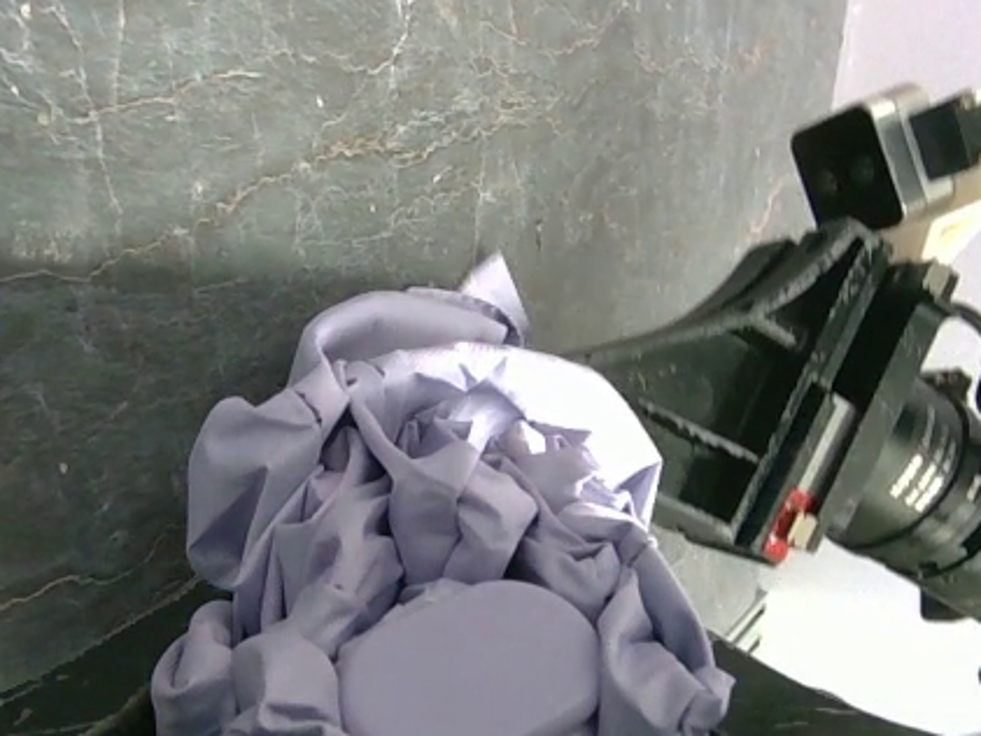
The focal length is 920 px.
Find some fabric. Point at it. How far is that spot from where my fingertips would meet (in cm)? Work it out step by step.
Where the fingertips would meet: pixel (416, 552), depth ≈ 14.9 cm
Fabric: pixel (432, 457), depth ≈ 10.4 cm
Ahead = object depth - fingertip depth = 10.4 - 14.9 = -4.5 cm
Right of the fingertips ≈ 0.2 cm
Down from the fingertips ≈ -1.7 cm
Straight-line distance = √(ahead² + right² + down²) = √((-4.5)² + 0.2² + (-1.7)²) = 4.8 cm
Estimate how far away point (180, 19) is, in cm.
15.4
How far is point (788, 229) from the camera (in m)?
0.634
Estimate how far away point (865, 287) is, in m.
0.266
